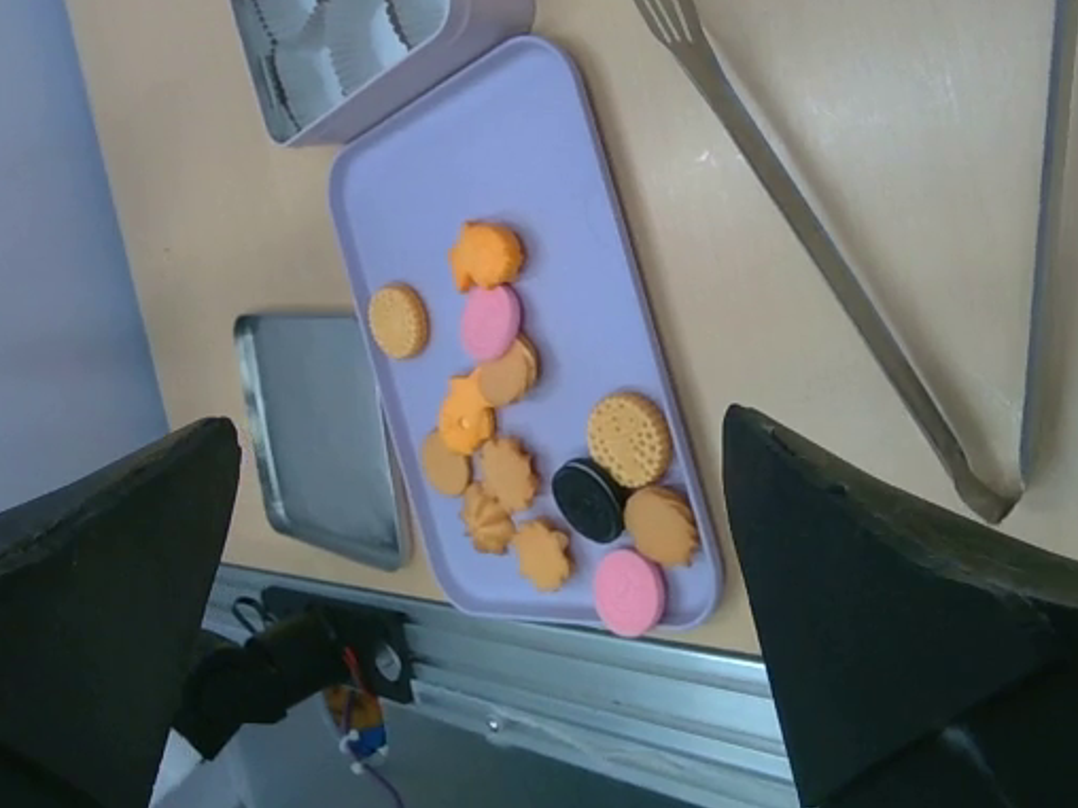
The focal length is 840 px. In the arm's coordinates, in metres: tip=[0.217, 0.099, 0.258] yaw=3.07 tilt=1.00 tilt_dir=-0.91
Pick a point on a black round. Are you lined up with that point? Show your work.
Black round: at (590, 501)
Going straight down, the gripper lands at: (951, 281)
Error right in the picture ≈ -0.161 m
Error up in the picture ≈ -0.130 m
Picture right, in the arm's axes = (cos(yaw), sin(yaw)) = (cos(3.07), sin(3.07)) = (-0.997, 0.072)
Picture up, in the arm's axes = (-sin(yaw), cos(yaw)) = (-0.072, -0.997)
Move = error right * picture right + error up * picture up = -0.161 * (-0.997, 0.072) + (-0.130) * (-0.072, -0.997) = (0.170, 0.118) m
Goal = tip + move = (0.217, 0.099) + (0.170, 0.118) = (0.387, 0.217) m
Length of the move = sqrt(0.170^2 + 0.118^2) = 0.207 m
Lined up (within 0.02 m)? 0.207 >= 0.02, so no
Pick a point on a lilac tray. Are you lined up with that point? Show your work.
Lilac tray: at (499, 145)
Going straight down, the gripper lands at: (951, 281)
Error right in the picture ≈ -0.234 m
Error up in the picture ≈ 0.052 m
Picture right, in the arm's axes = (cos(yaw), sin(yaw)) = (cos(3.07), sin(3.07)) = (-0.997, 0.072)
Picture up, in the arm's axes = (-sin(yaw), cos(yaw)) = (-0.072, -0.997)
Move = error right * picture right + error up * picture up = -0.234 * (-0.997, 0.072) + 0.052 * (-0.072, -0.997) = (0.230, -0.069) m
Goal = tip + move = (0.217, 0.099) + (0.230, -0.069) = (0.447, 0.030) m
Length of the move = sqrt(0.230^2 + (-0.069)^2) = 0.240 m
Lined up (within 0.02 m)? 0.240 >= 0.02, so no
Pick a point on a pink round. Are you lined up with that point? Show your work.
Pink round: at (627, 586)
Going straight down, the gripper lands at: (951, 281)
Error right in the picture ≈ -0.141 m
Error up in the picture ≈ -0.173 m
Picture right, in the arm's axes = (cos(yaw), sin(yaw)) = (cos(3.07), sin(3.07)) = (-0.997, 0.072)
Picture up, in the arm's axes = (-sin(yaw), cos(yaw)) = (-0.072, -0.997)
Move = error right * picture right + error up * picture up = -0.141 * (-0.997, 0.072) + (-0.173) * (-0.072, -0.997) = (0.153, 0.162) m
Goal = tip + move = (0.217, 0.099) + (0.153, 0.162) = (0.370, 0.261) m
Length of the move = sqrt(0.153^2 + 0.162^2) = 0.223 m
Lined up (within 0.02 m)? 0.223 >= 0.02, so no
